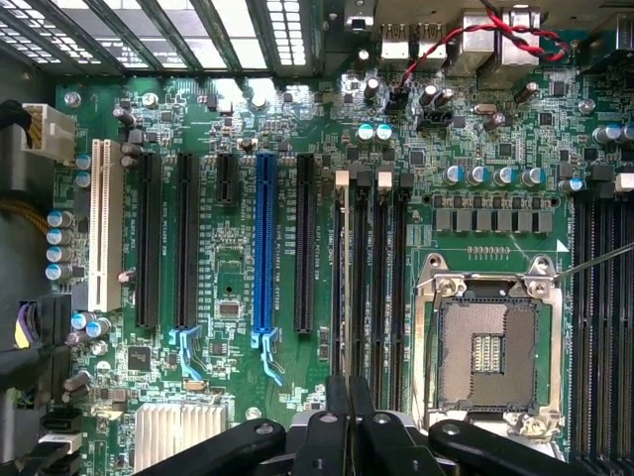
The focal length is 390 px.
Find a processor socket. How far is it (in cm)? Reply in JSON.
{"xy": [490, 351], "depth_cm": 20.1}
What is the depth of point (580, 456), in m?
0.196
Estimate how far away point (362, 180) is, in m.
0.187
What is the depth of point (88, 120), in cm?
20.7
